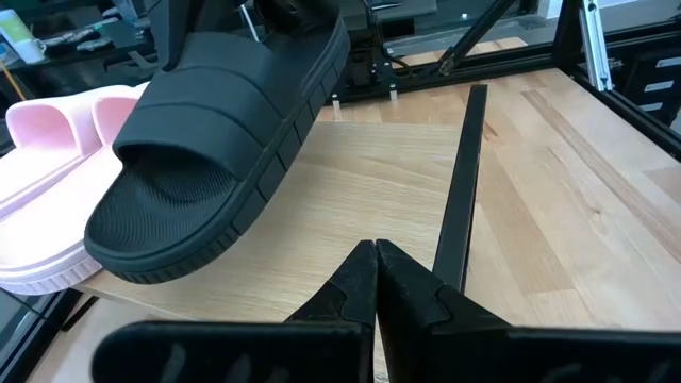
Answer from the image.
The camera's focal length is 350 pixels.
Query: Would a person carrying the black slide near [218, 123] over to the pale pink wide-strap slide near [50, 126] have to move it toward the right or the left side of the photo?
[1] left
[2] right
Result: 1
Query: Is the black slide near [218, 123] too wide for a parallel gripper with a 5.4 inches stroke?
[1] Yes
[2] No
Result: 2
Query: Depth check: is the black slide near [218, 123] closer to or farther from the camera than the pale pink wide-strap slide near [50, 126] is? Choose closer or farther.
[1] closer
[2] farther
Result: 1
